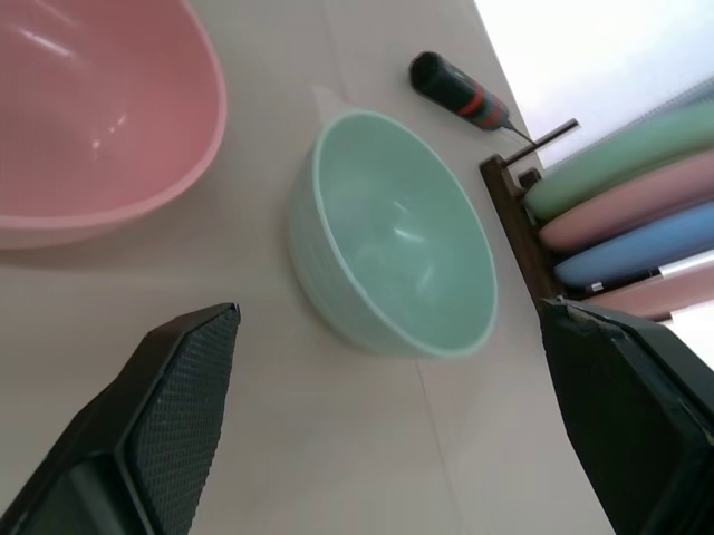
Compute the depth of the spot at pixel x=202, y=484 in camera coordinates. A rough figure will do.

Approximately 0.08 m.

Using depth, how far is the spot at pixel x=440, y=507 from the spot at pixel x=580, y=330? A rough figure will do.

Approximately 0.21 m.

With the spot at pixel x=580, y=330 as zero, what's the depth of the spot at pixel x=440, y=507? A rough figure will do.

Approximately 0.17 m.

In terms of depth, which comes first from the camera: the spot at pixel x=659, y=118 or the spot at pixel x=346, y=360?

The spot at pixel x=346, y=360.

What's the spatial distance between the spot at pixel x=321, y=353 and the spot at pixel x=367, y=114? A rough figure will do.

Approximately 0.13 m.

